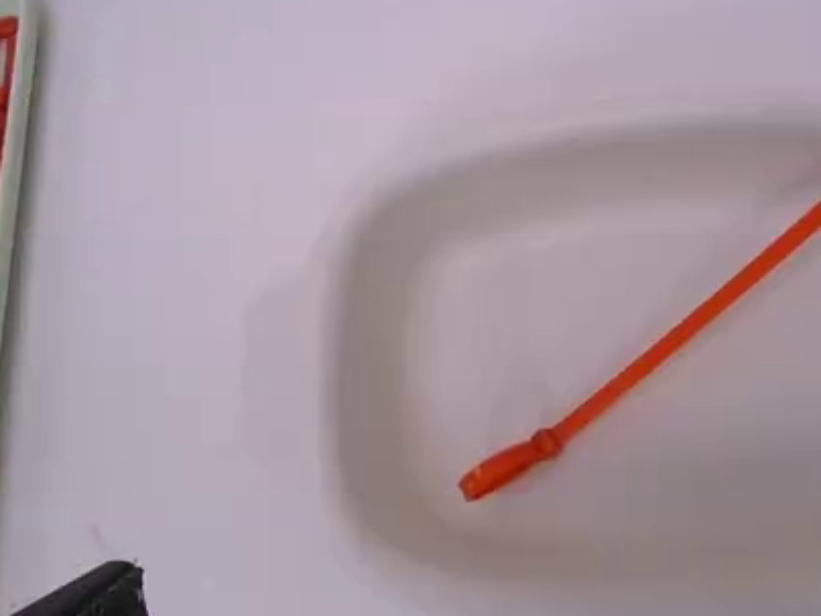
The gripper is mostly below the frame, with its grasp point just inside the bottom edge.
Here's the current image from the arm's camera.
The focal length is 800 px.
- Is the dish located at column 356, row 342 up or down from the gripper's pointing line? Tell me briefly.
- Go down.
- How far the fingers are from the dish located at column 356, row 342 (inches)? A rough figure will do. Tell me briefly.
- Looks like 7 inches.
